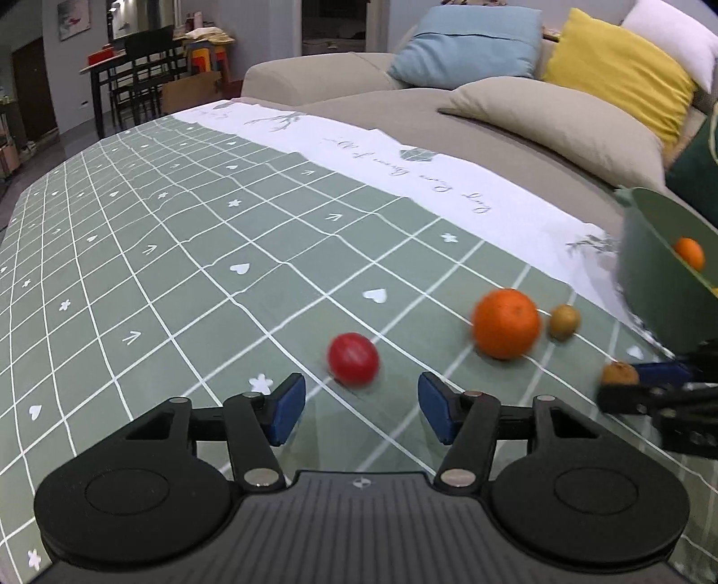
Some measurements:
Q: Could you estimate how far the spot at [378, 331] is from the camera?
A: About 203 millimetres.
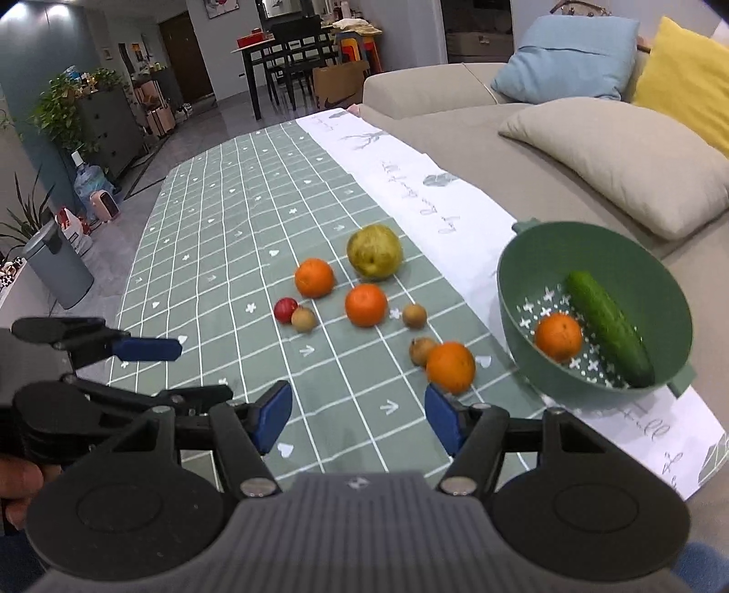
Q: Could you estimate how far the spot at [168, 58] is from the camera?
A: About 3616 millimetres.
